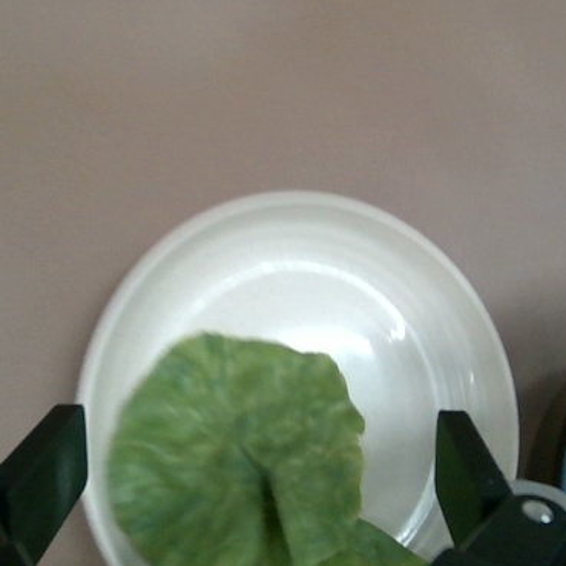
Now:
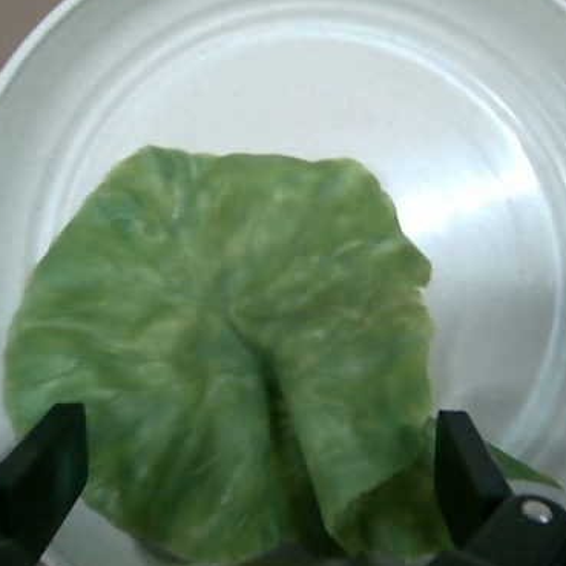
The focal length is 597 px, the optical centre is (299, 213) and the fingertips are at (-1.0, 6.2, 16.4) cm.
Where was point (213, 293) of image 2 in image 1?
[234, 429]
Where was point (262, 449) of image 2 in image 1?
[260, 532]
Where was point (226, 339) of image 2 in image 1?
[240, 460]
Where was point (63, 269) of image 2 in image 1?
[141, 407]
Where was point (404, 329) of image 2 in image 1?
[348, 461]
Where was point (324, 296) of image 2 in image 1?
[301, 436]
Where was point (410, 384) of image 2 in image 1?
[350, 496]
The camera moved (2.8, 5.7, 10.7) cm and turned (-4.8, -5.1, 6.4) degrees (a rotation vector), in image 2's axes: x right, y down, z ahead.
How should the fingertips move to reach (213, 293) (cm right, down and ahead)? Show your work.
In image 1: (234, 429)
Lens distortion: small
Without the rotation = (234, 429) rotated by (4.8, 5.1, -6.4) degrees = (309, 376)
Parallax in x = 309 - 213 = 96 px
Pixels from centre = 309 - 299 = 10 px
Depth = (focal length * move right - pixels from centre * move ahead) / parallax = (597 * 2.8 - 10 * 10.7) / 96 = (1671.6 - 107) / 96 = 1564.6 / 96 = 16.3 cm
Right of the camera = (x - centre x) * depth / focal length = (213 - 299) * 16.3 / 597 = -2.3 cm
Down from the camera = (y - centre y) * depth / focal length = (293 - 213) * 16.3 / 597 = 2.2 cm
From the fingertips = (right, down, depth) - fingertips = (-2.3, 2.2, 16.3) - (-1.0, 6.2, 16.4) = (-1.3, -4.0, -0.1) cm
Between the fingers? no
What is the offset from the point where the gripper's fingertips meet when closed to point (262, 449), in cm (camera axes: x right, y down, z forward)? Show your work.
In image 1: (260, 532)
Lens distortion: small
Without the rotation = (260, 532) rotated by (4.8, 5.1, -6.4) degrees = (345, 470)
Parallax in x = 345 - 262 = 83 px
Pixels from centre = 345 - 299 = 46 px
Depth = (focal length * move right - pixels from centre * move ahead) / parallax = (597 * 2.8 - 46 * 10.7) / 83 = (1671.6 - 492.2) / 83 = 1179.4 / 83 = 14.2 cm
Right of the camera = (x - centre x) * depth / focal length = (262 - 299) * 14.2 / 597 = -0.9 cm
Down from the camera = (y - centre y) * depth / focal length = (449 - 213) * 14.2 / 597 = 5.6 cm
From the fingertips = (right, down, depth) - fingertips = (-0.9, 5.6, 14.2) - (-1.0, 6.2, 16.4) = (0.1, -0.6, -2.2) cm
Between the fingers? yes
